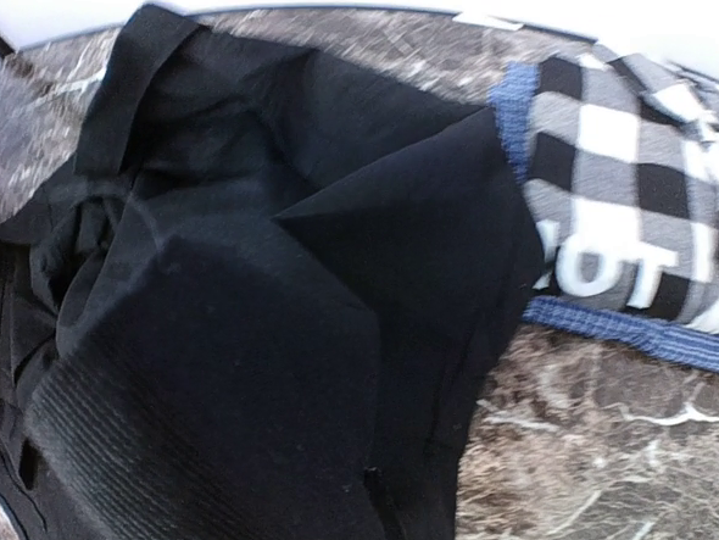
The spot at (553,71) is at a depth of 24.0 centimetres.
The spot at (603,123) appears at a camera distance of 22.3 centimetres.
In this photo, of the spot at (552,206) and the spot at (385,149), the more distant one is the spot at (385,149).
